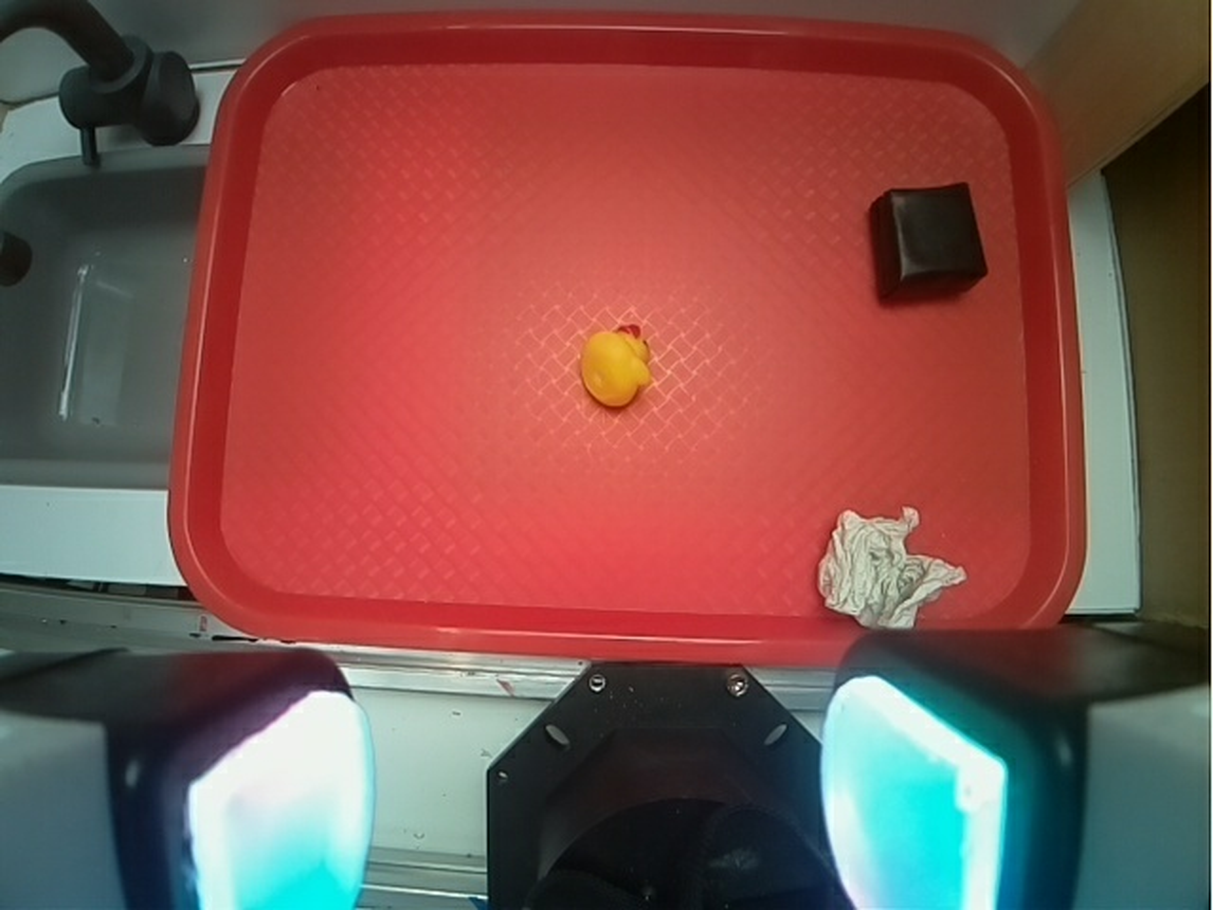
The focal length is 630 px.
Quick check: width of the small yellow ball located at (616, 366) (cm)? Around 3.3 centimetres
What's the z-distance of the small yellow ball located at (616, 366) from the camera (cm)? Around 27.6 centimetres
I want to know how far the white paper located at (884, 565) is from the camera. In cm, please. Around 26.0 centimetres
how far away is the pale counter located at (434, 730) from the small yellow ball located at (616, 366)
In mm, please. Around 188 millimetres
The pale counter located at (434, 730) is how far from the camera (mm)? Around 288 millimetres
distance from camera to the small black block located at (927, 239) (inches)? Around 10.9 inches
